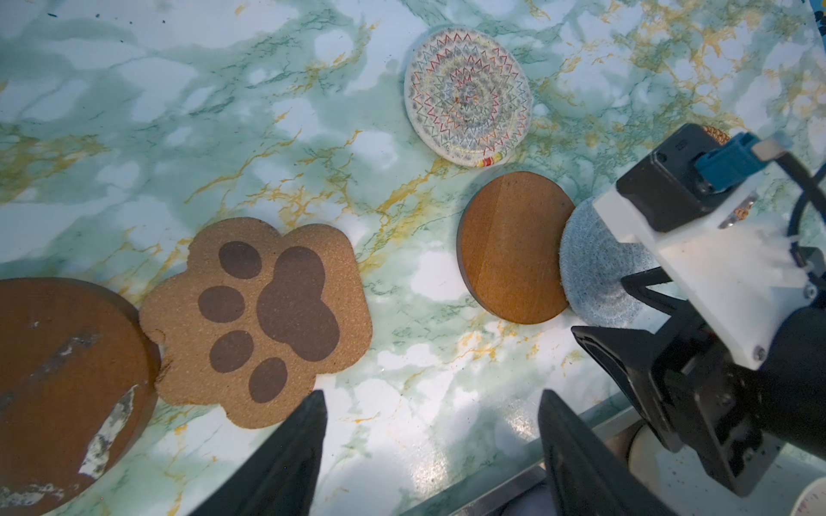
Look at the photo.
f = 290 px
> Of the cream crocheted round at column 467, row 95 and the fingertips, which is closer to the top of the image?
the cream crocheted round at column 467, row 95
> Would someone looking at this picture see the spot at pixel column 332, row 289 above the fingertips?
yes
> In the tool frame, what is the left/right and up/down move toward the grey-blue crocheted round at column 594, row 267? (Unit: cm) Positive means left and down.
[-13.4, 3.3]
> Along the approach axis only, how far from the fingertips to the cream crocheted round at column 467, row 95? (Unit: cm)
19.0
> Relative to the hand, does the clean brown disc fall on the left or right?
right
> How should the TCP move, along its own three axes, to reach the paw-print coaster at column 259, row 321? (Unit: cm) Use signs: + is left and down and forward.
[10.4, 3.4, 7.7]
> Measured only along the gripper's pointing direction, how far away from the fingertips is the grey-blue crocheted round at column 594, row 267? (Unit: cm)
13.5
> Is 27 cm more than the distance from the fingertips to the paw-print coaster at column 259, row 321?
yes
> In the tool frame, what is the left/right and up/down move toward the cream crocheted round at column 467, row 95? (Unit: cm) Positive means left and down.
[-3.2, -8.2]
